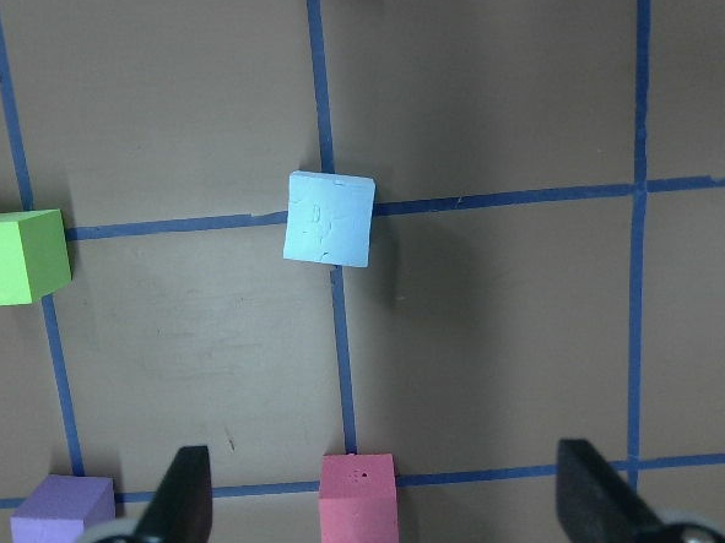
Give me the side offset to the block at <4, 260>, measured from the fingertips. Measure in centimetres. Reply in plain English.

24 cm to the left to line up with the block at <4, 260>.

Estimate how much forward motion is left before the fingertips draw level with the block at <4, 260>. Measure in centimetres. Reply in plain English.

About 24 cm.

